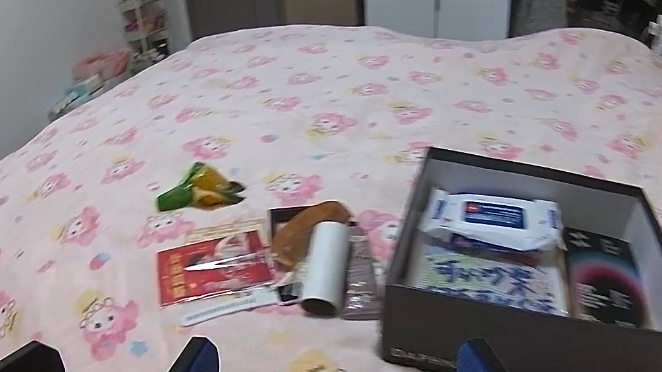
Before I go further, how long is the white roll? It comes to about 10.5cm.
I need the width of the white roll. Close to 4.2cm.
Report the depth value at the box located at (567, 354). Looks like 27.7cm.
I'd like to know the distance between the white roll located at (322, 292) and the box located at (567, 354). 24.2cm or so.
